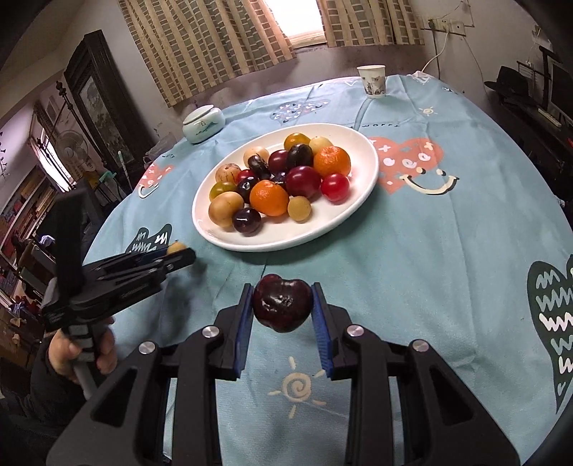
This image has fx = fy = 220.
The camera is separated from the spot at pixel [325, 110] by 45.0 centimeters.
Going straight from the spot at pixel [398, 277] to the spot at pixel [213, 306] covers 18.1 centimeters.
Checking the spot at pixel [382, 268] against the spot at pixel [204, 93], the farther from the camera turns out to be the spot at pixel [204, 93].
Looking at the spot at pixel [378, 259] and the spot at pixel [341, 177], the one further back is the spot at pixel [341, 177].
Checking the spot at pixel [398, 277] against the spot at pixel [213, 306], the farther from the camera turns out to be the spot at pixel [213, 306].
